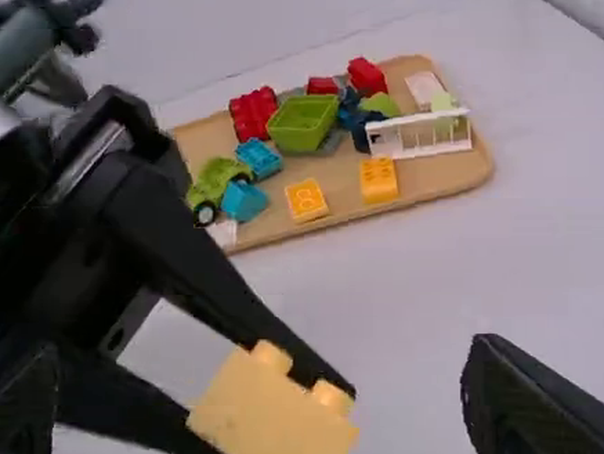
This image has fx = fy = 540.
What does the yellow block at pixel (378, 175) measure across?
A) 5.1 centimeters B) 3.1 centimeters C) 8.2 centimeters D) 1.9 centimeters

B) 3.1 centimeters

Please report the distance between the lens and the wooden tray at pixel (427, 179).
A) 50.7 centimeters B) 26.6 centimeters C) 96.6 centimeters D) 184.0 centimeters

A) 50.7 centimeters

